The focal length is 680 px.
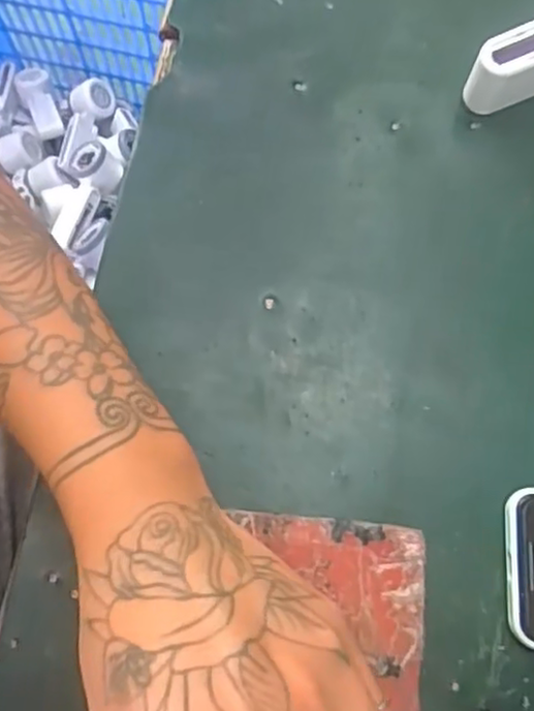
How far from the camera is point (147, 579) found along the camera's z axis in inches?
9.09

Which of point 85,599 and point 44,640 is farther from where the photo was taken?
point 44,640

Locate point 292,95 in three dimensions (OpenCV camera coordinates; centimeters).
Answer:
(1.5, -14.8, 38.9)

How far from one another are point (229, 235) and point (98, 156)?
0.642 metres

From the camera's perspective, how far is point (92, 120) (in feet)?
3.396

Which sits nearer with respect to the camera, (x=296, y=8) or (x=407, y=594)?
(x=407, y=594)

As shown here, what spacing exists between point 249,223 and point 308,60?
0.349ft

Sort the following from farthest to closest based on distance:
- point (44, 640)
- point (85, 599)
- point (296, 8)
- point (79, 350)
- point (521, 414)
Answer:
point (296, 8) → point (521, 414) → point (44, 640) → point (79, 350) → point (85, 599)

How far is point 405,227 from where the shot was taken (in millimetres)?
376

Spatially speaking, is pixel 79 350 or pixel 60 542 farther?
pixel 60 542

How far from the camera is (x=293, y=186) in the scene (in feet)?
1.232

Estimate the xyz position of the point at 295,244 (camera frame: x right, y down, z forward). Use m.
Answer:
(0.015, -0.060, 0.367)

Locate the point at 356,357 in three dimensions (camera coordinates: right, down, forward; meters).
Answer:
(0.047, 0.001, 0.356)

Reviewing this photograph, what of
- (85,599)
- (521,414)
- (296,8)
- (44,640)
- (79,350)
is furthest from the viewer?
(296,8)

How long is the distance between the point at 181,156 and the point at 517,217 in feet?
0.619

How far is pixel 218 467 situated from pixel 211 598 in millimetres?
114

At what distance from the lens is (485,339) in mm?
361

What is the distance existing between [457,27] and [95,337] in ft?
0.964

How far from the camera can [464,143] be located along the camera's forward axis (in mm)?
388

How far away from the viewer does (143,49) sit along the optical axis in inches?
39.53

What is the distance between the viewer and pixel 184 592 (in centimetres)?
22.8

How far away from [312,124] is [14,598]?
29.2cm

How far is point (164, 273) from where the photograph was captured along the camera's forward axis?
366mm
